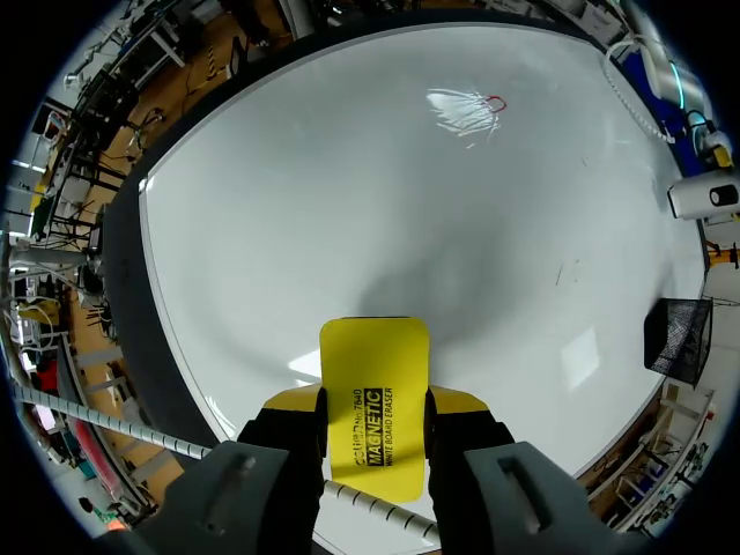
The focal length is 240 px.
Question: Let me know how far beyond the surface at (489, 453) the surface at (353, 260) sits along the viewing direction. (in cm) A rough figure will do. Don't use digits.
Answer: twelve centimetres

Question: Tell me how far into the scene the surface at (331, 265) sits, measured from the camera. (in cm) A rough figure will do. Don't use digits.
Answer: seventeen centimetres

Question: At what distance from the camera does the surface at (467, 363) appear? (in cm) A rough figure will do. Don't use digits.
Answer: sixteen centimetres

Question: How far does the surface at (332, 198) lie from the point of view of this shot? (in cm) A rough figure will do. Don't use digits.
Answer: seventeen centimetres

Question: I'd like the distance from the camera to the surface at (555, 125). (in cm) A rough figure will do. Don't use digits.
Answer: fifteen centimetres

